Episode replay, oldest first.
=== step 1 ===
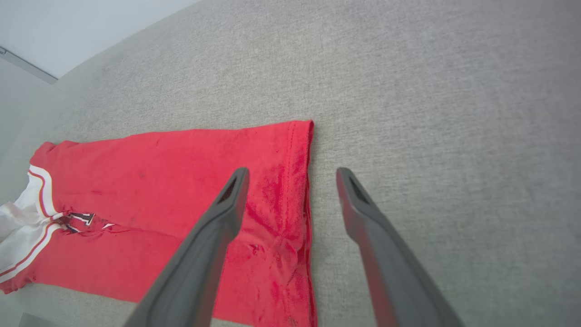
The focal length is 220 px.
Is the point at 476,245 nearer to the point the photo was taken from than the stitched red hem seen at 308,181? yes
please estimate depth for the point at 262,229 Approximately 15.7 centimetres.
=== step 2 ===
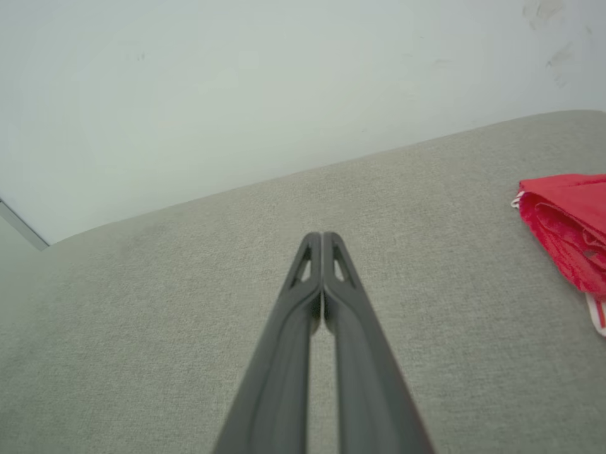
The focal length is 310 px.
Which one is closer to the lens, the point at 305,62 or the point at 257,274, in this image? The point at 257,274 sits closer.
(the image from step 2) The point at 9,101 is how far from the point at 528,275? Roughly 104.7 centimetres in a straight line.
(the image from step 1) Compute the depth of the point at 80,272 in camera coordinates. Its depth is about 21.6 centimetres.
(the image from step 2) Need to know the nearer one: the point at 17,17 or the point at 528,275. The closer one is the point at 528,275.
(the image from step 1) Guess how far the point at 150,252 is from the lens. Looks like 19.7 centimetres.
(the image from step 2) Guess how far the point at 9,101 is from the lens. Close to 72.3 centimetres.
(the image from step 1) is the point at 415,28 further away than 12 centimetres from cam yes
